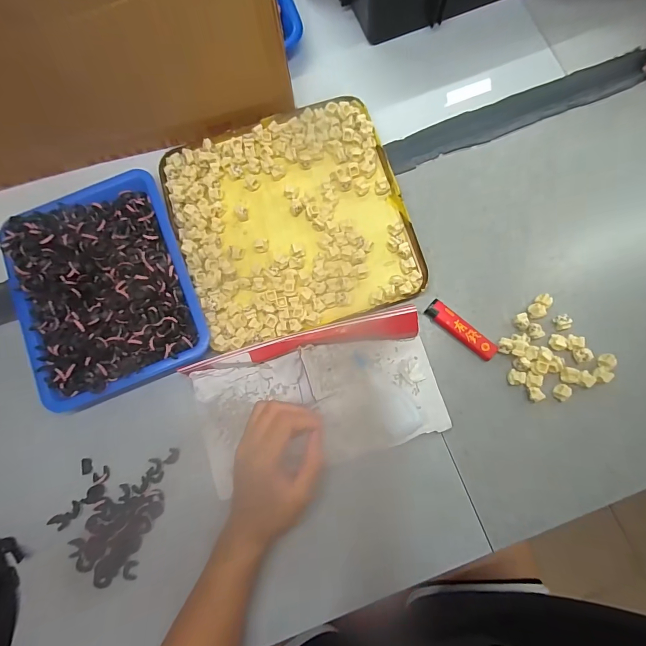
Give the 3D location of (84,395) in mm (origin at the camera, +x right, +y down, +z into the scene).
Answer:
(-227, 69, 334)

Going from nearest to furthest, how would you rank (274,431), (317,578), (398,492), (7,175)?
(274,431) < (317,578) < (398,492) < (7,175)

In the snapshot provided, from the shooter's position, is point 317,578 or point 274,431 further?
point 317,578

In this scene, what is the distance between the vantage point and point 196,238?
1.208 feet

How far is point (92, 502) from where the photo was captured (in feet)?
1.106

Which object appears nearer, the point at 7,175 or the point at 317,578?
the point at 317,578

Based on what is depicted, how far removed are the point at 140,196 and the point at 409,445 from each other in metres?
0.396

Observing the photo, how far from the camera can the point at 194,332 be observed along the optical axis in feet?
1.155

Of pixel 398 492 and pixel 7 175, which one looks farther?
pixel 7 175

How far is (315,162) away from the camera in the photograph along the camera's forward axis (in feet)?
1.306

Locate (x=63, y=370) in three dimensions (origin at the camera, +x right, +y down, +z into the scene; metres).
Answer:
(-0.242, 0.045, 0.326)

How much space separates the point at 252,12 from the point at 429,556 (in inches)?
21.20

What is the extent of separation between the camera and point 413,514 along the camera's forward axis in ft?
1.162

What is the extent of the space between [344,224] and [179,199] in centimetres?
17.4

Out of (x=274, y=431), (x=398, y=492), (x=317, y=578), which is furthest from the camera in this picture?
(x=398, y=492)

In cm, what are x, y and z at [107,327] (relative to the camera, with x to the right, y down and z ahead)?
(-20.5, 0.4, 33.4)

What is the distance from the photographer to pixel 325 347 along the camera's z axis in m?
0.358

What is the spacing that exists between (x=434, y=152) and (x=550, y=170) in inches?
5.04

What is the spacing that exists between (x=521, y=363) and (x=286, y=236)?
0.274 meters

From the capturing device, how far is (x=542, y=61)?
0.422 metres

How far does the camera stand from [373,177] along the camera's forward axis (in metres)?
0.389

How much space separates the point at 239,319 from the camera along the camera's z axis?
0.359 m

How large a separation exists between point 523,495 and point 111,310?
43.2cm
